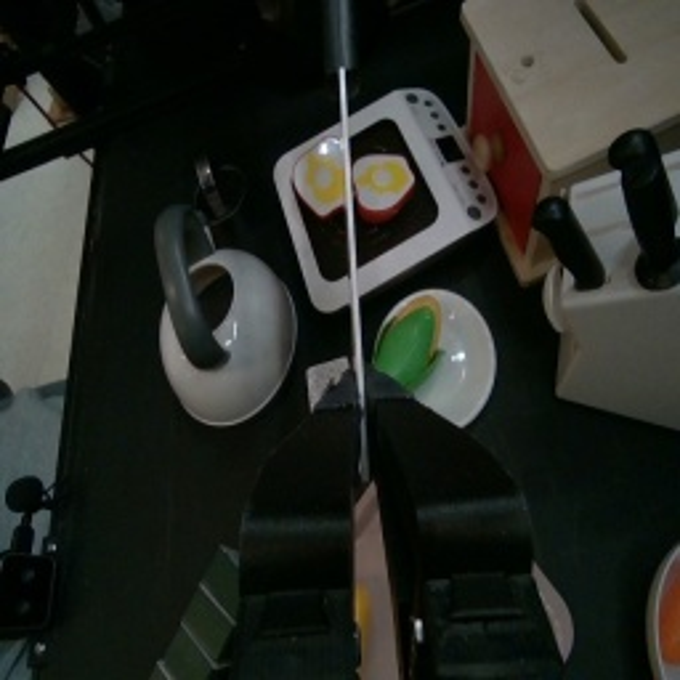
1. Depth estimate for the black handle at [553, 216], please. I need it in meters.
~0.223 meters.
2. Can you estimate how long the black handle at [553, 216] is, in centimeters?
~5.9 centimeters.
